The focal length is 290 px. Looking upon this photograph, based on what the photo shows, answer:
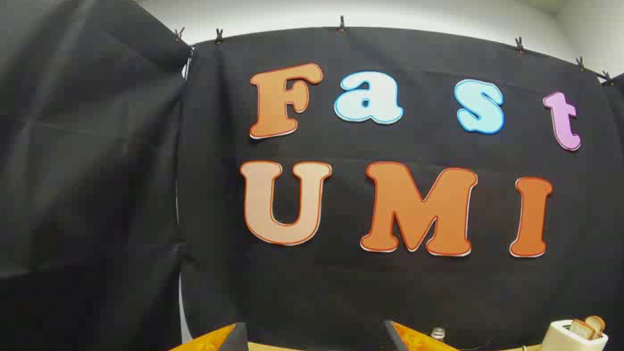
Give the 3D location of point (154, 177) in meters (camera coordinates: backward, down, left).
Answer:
(-0.888, -0.008, 0.545)

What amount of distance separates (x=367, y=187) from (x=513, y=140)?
0.573 m

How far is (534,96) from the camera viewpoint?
837 mm

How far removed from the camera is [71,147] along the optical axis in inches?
21.43

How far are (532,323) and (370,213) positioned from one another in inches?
30.71

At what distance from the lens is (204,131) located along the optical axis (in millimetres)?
1018

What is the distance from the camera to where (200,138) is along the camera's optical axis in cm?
101.4

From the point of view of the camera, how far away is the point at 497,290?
72.0 centimetres

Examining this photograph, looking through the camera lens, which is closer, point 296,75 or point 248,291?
point 248,291

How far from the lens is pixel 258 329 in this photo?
0.850 meters

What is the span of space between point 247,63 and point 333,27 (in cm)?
39.2

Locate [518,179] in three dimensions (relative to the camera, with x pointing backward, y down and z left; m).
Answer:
(-0.788, -0.012, -0.698)

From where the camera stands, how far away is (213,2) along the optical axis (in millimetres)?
1189

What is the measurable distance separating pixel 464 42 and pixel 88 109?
1.350 metres

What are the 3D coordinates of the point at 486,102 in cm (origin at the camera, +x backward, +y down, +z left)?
(-86.7, -32.3, -62.6)

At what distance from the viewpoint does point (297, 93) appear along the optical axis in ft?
3.255

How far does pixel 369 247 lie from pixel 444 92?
2.183ft

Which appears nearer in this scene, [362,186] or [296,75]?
[362,186]

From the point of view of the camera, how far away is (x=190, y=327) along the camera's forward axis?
0.878 meters

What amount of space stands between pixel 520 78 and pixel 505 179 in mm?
514
